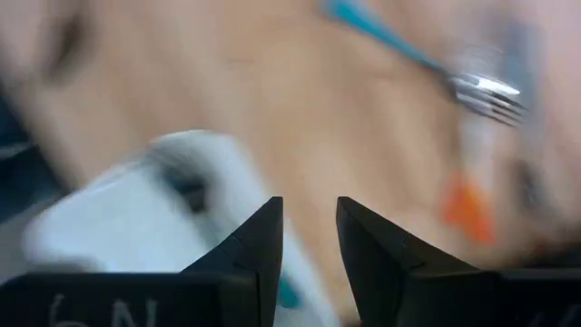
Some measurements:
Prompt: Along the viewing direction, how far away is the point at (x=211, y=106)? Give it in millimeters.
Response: The camera is 253 millimeters from the point at (x=211, y=106).

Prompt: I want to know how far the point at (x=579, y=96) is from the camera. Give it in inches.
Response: Approximately 9.6 inches.

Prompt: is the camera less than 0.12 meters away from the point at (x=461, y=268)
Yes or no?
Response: Yes.

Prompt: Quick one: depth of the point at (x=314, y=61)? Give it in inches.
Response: It's about 9.6 inches away.

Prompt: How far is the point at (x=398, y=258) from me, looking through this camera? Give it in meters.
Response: It's 0.065 meters away.

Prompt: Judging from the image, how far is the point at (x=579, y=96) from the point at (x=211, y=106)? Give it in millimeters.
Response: Around 306 millimeters.

